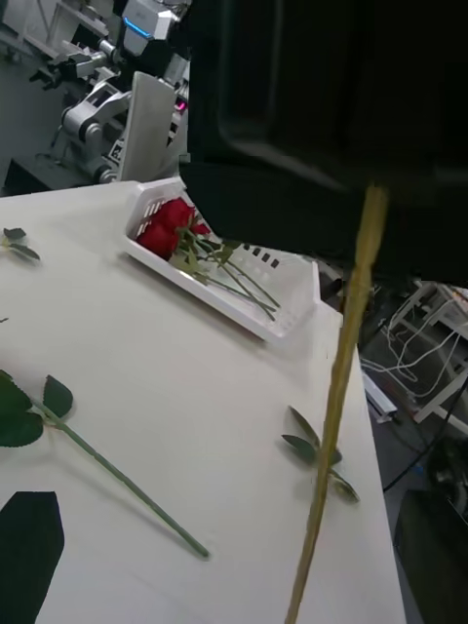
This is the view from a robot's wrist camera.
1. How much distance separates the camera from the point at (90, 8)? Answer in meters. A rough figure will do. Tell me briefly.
About 5.28 meters from the camera.
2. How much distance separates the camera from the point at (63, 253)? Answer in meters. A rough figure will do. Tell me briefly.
About 0.58 meters from the camera.
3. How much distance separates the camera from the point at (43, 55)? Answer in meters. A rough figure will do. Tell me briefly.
About 5.51 meters from the camera.
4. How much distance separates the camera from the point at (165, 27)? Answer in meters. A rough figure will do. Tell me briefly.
About 1.87 meters from the camera.
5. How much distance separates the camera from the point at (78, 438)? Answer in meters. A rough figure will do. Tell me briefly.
About 0.34 meters from the camera.
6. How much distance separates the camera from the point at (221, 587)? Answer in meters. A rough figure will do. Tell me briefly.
About 0.31 meters from the camera.
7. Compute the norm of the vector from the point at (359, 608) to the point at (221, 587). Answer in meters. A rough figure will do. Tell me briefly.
Straight line: 0.15 meters.
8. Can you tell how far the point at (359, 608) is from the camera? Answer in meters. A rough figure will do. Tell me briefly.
Somewhere near 0.36 meters.
